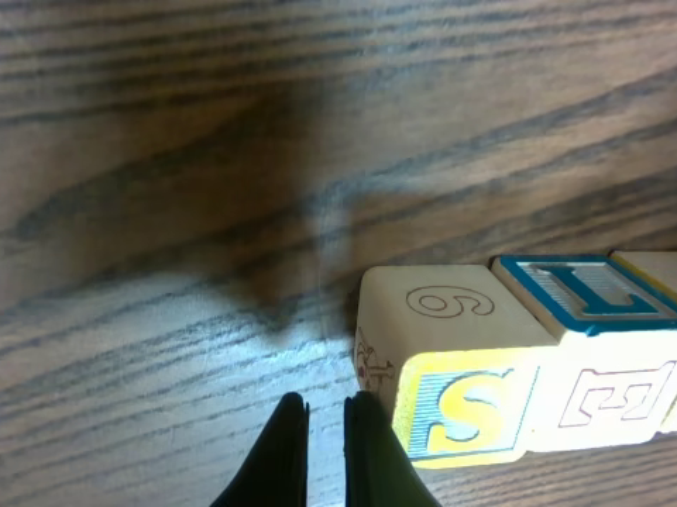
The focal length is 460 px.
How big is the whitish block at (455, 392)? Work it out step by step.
Physical span ≈ 4.1 cm
Edges: (455, 266), (455, 465)
Apparent span = 465 − 266 = 199 px
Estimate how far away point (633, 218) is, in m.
0.11
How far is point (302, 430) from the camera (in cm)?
8.0
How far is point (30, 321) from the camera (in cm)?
9.6
